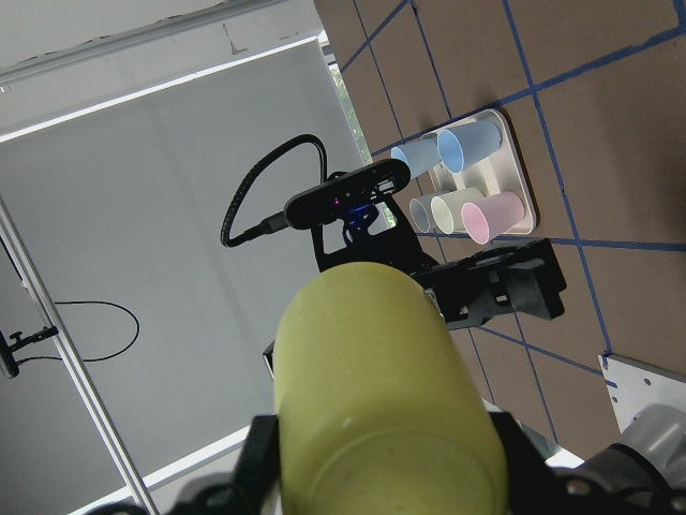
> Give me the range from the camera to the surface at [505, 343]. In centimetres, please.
Close to 111.1 cm.
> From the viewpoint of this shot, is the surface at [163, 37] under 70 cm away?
no
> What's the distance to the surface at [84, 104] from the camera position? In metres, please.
Roughly 1.818 m from the viewpoint.
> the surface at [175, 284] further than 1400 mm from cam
yes
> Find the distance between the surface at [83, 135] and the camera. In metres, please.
The surface at [83, 135] sits about 1.840 m away.
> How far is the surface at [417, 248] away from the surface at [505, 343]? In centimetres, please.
That's roughly 84.4 cm.
